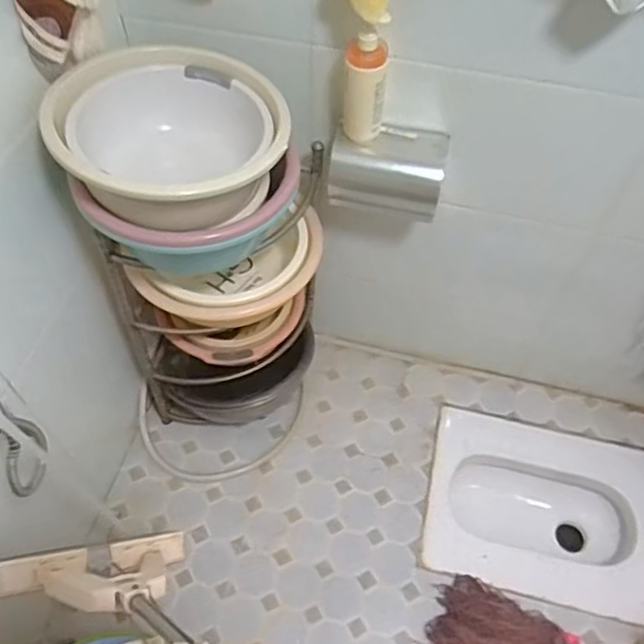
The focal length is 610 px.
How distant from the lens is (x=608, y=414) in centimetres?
154.2

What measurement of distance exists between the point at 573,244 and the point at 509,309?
0.808ft

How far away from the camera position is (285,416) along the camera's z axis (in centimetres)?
154.9

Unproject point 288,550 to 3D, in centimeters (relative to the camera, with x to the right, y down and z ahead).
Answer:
(-7.6, 51.0, 136.1)

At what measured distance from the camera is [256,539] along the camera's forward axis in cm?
137.4

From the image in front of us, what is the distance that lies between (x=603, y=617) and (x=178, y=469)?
1004 mm

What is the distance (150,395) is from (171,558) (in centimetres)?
44.7

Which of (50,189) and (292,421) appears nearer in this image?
(50,189)

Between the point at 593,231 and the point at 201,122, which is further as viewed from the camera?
the point at 593,231

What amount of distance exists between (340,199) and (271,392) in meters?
0.518

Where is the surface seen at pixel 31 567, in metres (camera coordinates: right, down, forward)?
(-0.479, 0.405, 1.004)

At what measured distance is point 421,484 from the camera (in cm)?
146.6

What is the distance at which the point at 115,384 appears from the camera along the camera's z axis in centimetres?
128.7

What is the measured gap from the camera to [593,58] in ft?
3.042

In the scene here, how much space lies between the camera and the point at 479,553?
137.8 centimetres

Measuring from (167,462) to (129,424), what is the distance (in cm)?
15.1

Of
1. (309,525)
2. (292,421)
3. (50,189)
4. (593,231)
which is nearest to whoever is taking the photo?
(50,189)

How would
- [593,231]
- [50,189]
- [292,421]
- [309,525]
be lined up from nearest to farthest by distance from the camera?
[50,189] < [593,231] < [309,525] < [292,421]

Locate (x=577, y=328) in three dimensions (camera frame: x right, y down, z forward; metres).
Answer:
(0.610, 0.016, 1.454)

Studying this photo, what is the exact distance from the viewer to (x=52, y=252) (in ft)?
3.316

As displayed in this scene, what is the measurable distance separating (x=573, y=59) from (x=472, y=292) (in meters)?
0.627

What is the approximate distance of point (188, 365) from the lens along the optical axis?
58.23 inches
